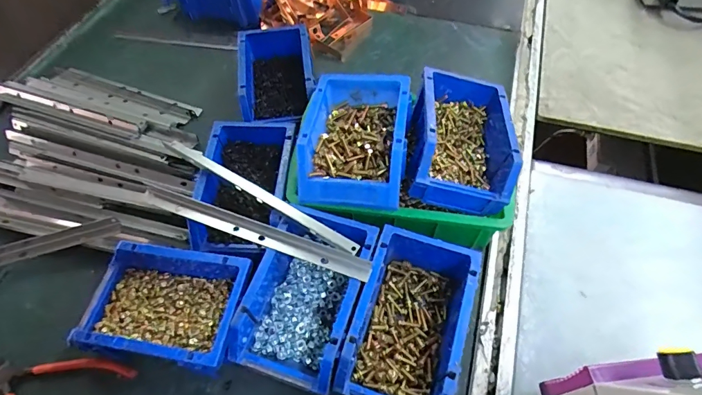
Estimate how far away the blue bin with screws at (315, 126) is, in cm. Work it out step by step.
Endpoints: (352, 74), (352, 206)
Real size ≈ 14.3 cm
Size in pixels = 206 - 74 = 132 px
Focal length ≈ 400 px
Depth = focal length × real size / size in pixels = 400 × 14.3 / 132 = 43.3 cm
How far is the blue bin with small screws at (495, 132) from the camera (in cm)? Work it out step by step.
Endpoints: (464, 76), (464, 213)
Real size ≈ 14.9 cm
Size in pixels = 213 - 76 = 137 px
Depth = focal length × real size / size in pixels = 400 × 14.9 / 137 = 43.5 cm
